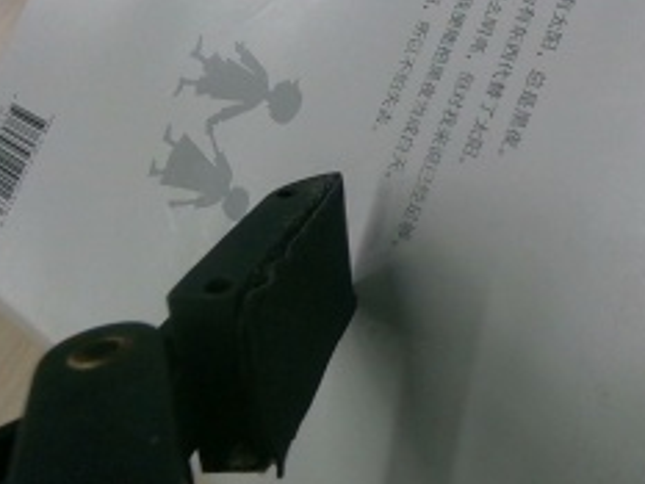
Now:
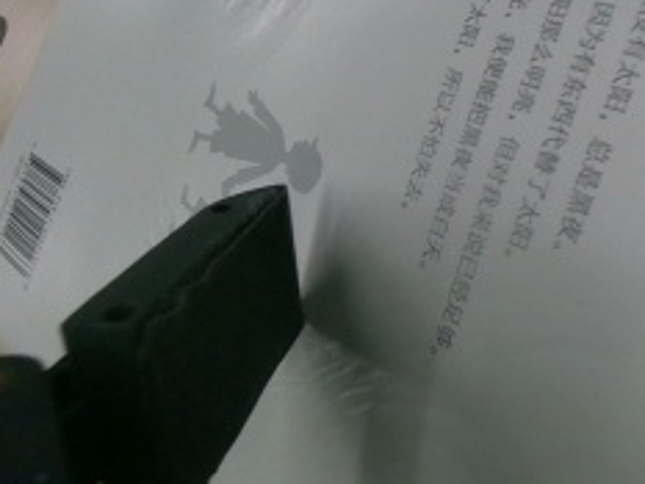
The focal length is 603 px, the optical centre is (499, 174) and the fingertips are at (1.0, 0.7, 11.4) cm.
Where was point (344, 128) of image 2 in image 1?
[324, 70]
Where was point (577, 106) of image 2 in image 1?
[520, 47]
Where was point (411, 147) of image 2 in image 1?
[383, 83]
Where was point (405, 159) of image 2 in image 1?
[378, 92]
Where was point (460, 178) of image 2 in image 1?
[425, 105]
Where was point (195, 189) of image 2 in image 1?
[178, 127]
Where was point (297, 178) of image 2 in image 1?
[278, 111]
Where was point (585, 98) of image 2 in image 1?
[526, 40]
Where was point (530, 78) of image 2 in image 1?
[484, 27]
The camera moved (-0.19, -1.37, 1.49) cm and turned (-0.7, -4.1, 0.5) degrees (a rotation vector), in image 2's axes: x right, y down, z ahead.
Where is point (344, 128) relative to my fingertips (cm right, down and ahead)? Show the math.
In image 1: (324, 70)
Lens distortion: small
With the camera's turn undone = (324, 70) rotated by (0.7, 4.1, -0.5) degrees = (369, 66)
Parallax in y = 66 - 128 = -62 px
Pixels from centre = 66 - 174 = -108 px
Depth = (focal length · move down - pixels from centre · move ahead) / parallax = (603 · (-1.37) - (-108) · 1.49) / (-62) = (-826.11 - (-160.92)) / (-62) = -665.19 / (-62) = 10.7 cm
Right of the camera = (x - centre x) · depth / focal length = (344 - 499) · 10.7 / 603 = -2.8 cm
Down from the camera = (y - centre y) · depth / focal length = (128 - 174) · 10.7 / 603 = -0.8 cm
Offset = (right, down, depth) - fingertips = (-2.8, -0.8, 10.7) - (1.0, 0.7, 11.4) = (-3.8, -1.5, -0.7) cm
Between the fingers? maybe
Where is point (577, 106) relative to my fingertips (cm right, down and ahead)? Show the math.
In image 1: (520, 47)
Lens distortion: small
With the camera's turn undone = (520, 47) rotated by (0.7, 4.1, -0.5) degrees = (562, 38)
Parallax in y = 38 - 106 = -68 px
Pixels from centre = 38 - 174 = -136 px
Depth = (focal length · move down - pixels from centre · move ahead) / parallax = (603 · (-1.37) - (-136) · 1.49) / (-68) = (-826.11 - (-202.64)) / (-68) = -623.47 / (-68) = 9.2 cm
Right of the camera = (x - centre x) · depth / focal length = (577 - 499) · 9.2 / 603 = 1.2 cm
Down from the camera = (y - centre y) · depth / focal length = (106 - 174) · 9.2 / 603 = -1.0 cm
Offset = (right, down, depth) - fingertips = (1.2, -1.0, 9.2) - (1.0, 0.7, 11.4) = (0.2, -1.7, -2.2) cm
Between the fingers? no
